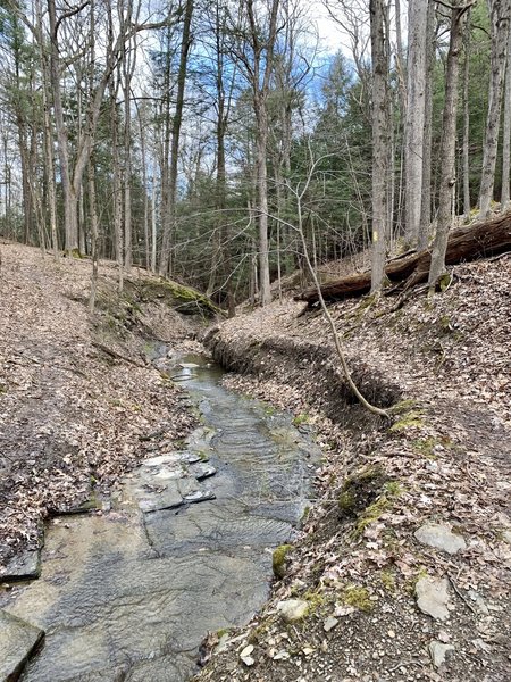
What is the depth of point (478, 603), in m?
3.002
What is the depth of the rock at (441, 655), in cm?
270.3
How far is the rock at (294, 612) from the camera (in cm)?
323.4
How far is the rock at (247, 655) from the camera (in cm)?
307.9
